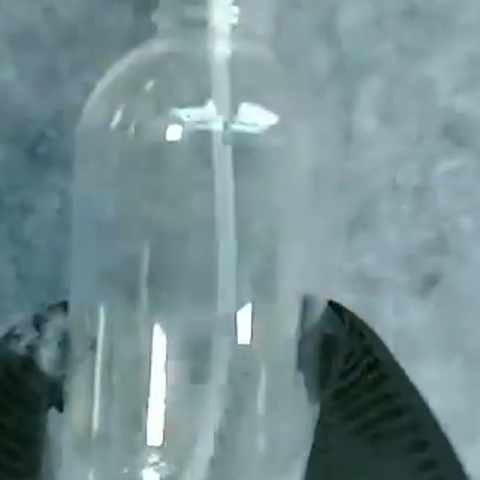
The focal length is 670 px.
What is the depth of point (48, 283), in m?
0.125
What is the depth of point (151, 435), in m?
0.126
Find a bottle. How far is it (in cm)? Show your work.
Position in the image: (187, 423)
Opposite edges: (74, 192), (296, 192)
Apparent size = 296 - 74 = 222 px
Physical size ≈ 4.1 cm
Distance = focal length * physical size / apparent size = 670 * 4.1 / 222 = 12.4 cm
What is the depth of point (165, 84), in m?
0.117
